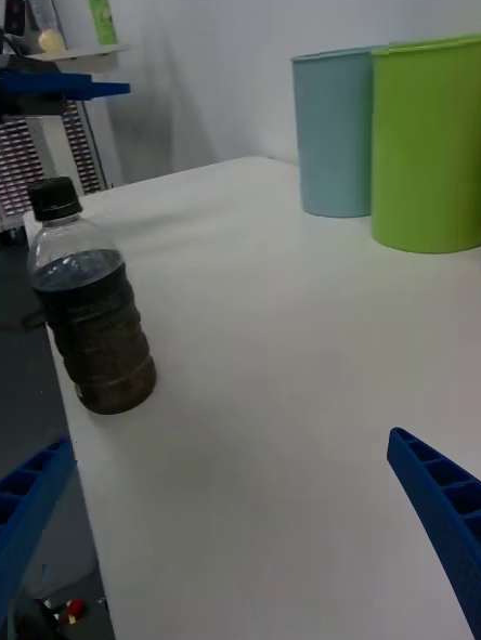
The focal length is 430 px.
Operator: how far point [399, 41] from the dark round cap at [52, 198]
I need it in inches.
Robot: About 23.7 in apart.
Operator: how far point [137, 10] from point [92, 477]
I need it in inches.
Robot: About 70.3 in apart.
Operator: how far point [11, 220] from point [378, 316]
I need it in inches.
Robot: About 149.3 in apart.
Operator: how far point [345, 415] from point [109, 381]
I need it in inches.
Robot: About 7.1 in apart.
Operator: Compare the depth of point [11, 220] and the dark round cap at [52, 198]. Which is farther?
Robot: My answer is point [11, 220].
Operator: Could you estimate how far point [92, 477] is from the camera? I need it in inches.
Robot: Estimated at 11.6 in.
